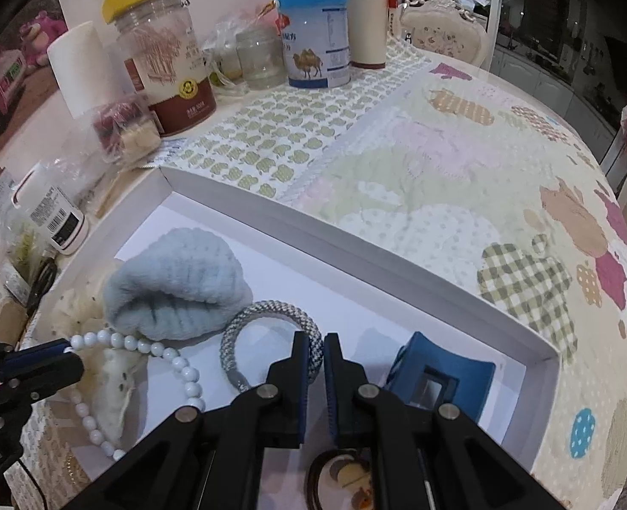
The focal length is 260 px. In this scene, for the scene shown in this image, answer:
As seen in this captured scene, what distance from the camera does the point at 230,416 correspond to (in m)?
0.061

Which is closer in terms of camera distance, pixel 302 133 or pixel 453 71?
pixel 302 133

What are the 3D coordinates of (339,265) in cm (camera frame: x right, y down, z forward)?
(1.6, 0.6, 16.0)

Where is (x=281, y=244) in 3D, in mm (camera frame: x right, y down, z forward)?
(-22, -7, 177)

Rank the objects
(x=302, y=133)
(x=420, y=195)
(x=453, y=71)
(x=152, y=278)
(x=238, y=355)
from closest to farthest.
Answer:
(x=152, y=278), (x=238, y=355), (x=420, y=195), (x=302, y=133), (x=453, y=71)

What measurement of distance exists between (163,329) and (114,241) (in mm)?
127

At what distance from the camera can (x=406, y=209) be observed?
0.627ft

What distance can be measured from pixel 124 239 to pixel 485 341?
0.294m

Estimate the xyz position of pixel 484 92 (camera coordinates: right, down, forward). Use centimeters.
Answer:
(33.0, -32.3, 35.2)

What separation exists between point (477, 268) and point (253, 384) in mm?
166

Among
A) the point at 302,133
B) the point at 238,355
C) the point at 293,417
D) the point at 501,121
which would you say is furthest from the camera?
the point at 501,121

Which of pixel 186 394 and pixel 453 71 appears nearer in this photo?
pixel 186 394

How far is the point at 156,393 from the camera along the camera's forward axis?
0.124 metres

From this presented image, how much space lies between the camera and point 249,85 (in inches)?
14.39

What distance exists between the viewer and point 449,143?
242 millimetres

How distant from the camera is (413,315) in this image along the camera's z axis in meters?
0.143

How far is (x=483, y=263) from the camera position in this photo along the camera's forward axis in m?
0.161

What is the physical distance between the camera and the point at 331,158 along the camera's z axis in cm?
23.1

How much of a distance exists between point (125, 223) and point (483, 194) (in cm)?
32.6

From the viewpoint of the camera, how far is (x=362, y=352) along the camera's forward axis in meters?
0.134

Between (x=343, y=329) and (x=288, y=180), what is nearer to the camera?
(x=343, y=329)

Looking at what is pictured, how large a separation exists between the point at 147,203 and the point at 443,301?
0.819 ft

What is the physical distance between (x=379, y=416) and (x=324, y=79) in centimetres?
39.9
